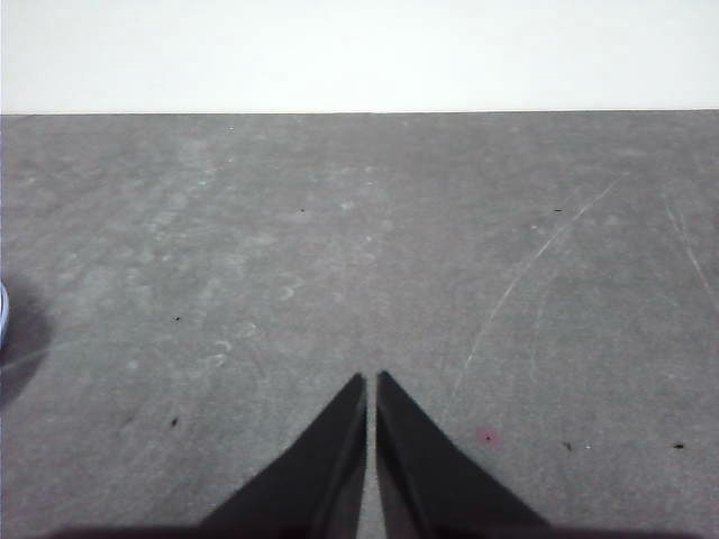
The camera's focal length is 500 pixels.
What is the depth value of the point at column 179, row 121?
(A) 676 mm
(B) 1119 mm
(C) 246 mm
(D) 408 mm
A
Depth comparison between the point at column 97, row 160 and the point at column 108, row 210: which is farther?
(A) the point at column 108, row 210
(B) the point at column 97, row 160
B
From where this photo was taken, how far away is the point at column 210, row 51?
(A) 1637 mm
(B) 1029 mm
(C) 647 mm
C
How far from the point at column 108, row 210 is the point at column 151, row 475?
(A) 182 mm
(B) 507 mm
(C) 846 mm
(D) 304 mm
D
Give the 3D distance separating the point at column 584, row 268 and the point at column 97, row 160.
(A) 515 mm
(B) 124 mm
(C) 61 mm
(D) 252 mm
A
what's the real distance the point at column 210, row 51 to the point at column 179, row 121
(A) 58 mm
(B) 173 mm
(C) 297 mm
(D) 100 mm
D
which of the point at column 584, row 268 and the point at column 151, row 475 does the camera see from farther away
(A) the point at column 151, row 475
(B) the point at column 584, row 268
B
